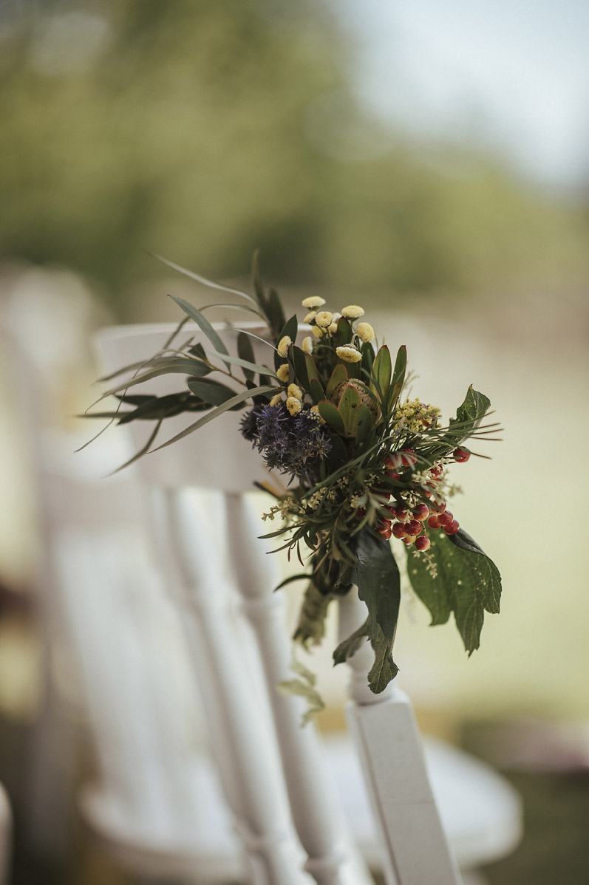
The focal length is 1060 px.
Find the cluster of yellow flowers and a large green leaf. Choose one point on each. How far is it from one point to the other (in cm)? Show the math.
Cluster of yellow flowers: at (319, 332), depth ≈ 73.2 cm
Large green leaf: at (378, 607), depth ≈ 68.9 cm
Gap in the image plane ≈ 18.6 cm
Depth gap = 73.2 − 68.9 = 4.3 cm
Straight-line distance = √(gap in the image plane² + depth gap²) = √(18.6² + 4.3²) = 19.1 cm
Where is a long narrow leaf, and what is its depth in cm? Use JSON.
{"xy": [219, 411], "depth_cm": 70.0}
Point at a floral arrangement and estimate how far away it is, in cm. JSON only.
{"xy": [338, 465], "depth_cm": 71.8}
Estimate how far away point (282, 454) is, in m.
0.702
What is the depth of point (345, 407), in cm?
70.1
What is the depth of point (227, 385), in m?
0.781
